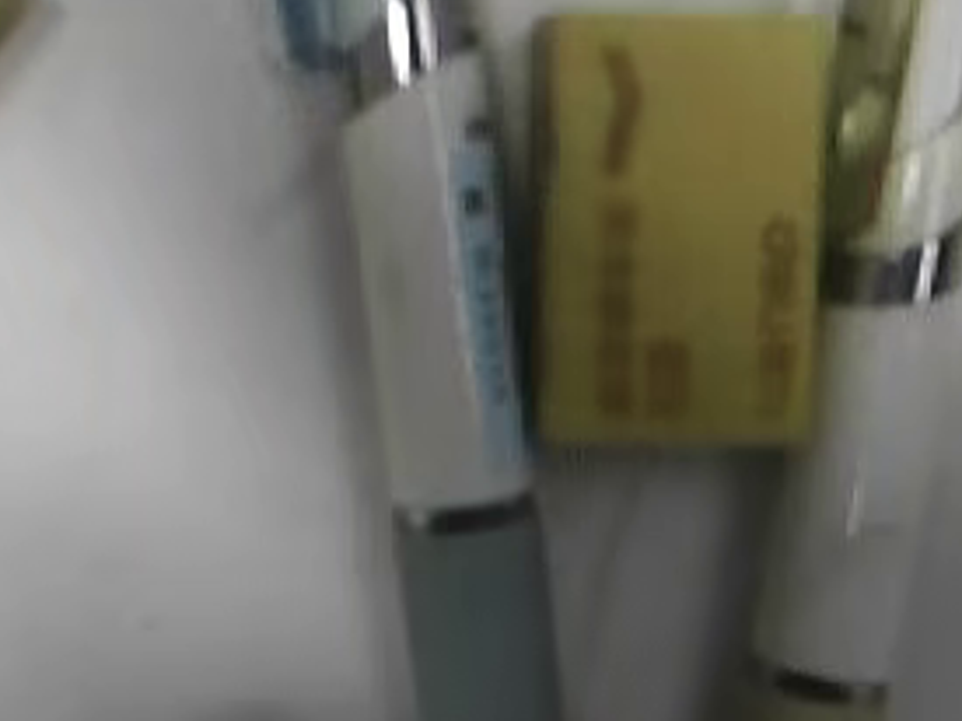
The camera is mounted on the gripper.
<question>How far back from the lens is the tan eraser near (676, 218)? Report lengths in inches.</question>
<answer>approximately 5 inches</answer>
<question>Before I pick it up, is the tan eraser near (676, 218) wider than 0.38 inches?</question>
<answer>yes</answer>
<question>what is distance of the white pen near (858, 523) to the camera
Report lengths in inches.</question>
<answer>approximately 6 inches</answer>
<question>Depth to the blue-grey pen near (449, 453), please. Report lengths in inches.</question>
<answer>approximately 5 inches</answer>
